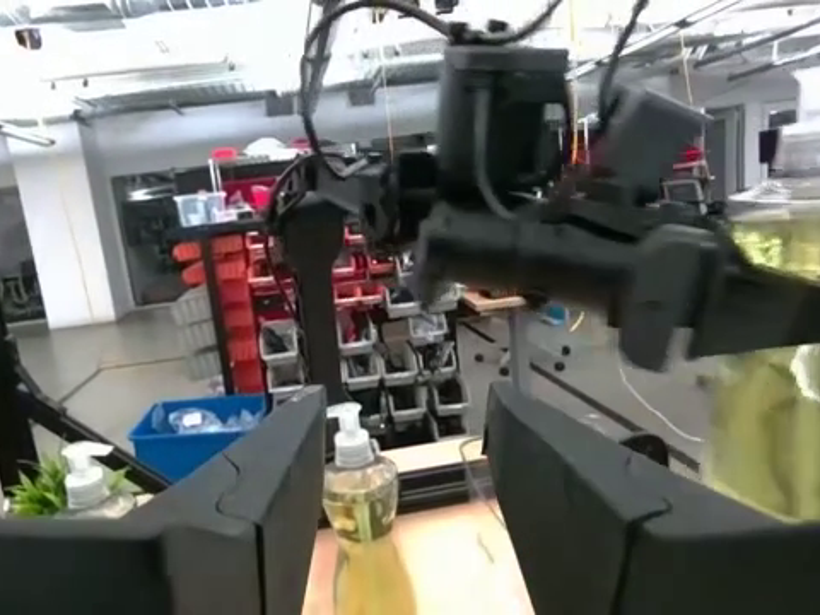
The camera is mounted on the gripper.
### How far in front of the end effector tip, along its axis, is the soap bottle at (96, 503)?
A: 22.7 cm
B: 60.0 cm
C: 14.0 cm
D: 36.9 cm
A

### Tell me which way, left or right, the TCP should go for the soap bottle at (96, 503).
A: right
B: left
B

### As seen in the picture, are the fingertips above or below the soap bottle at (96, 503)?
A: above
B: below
A

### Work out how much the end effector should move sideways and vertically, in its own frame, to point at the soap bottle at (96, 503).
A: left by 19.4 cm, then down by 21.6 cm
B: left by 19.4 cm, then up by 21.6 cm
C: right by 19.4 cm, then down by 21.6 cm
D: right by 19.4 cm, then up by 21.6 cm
A

